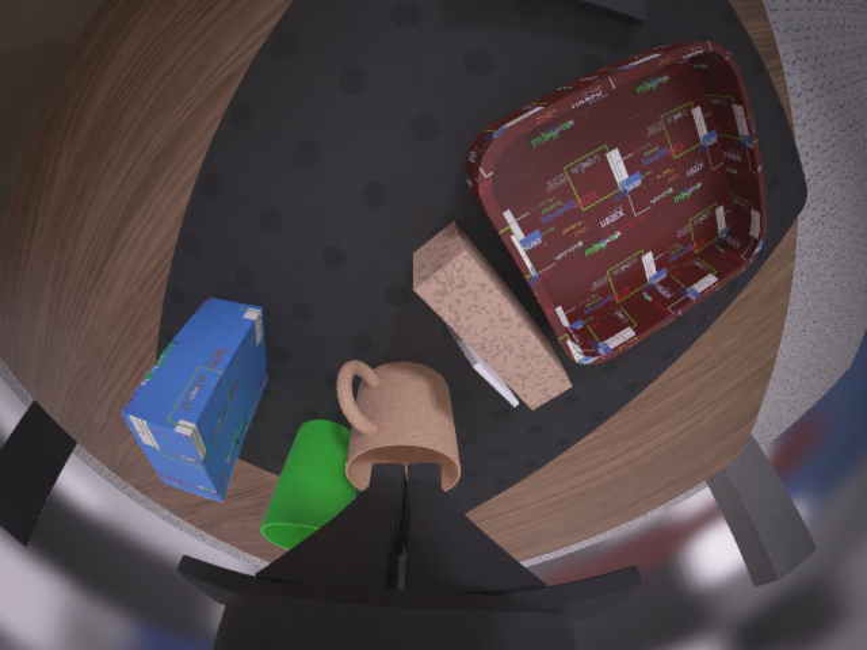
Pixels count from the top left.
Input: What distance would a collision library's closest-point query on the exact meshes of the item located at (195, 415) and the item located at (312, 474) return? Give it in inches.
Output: 1.9
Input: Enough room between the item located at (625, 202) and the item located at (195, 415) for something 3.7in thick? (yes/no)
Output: yes
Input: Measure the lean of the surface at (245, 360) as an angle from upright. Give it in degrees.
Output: 0
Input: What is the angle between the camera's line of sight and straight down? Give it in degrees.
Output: 34
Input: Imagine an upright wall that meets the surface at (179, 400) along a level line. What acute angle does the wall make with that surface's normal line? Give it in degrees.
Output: 90
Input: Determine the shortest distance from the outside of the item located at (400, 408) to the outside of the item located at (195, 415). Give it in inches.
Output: 2.6
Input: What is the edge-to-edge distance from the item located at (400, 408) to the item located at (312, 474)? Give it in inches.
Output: 0.9
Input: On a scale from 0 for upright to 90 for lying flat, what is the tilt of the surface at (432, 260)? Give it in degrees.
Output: 0
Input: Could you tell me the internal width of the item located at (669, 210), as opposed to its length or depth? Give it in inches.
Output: 6.3
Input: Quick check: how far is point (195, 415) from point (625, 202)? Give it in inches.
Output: 11.3
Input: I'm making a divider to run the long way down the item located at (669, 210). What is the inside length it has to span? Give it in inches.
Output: 7.4
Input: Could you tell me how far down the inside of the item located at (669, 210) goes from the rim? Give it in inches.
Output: 1.4
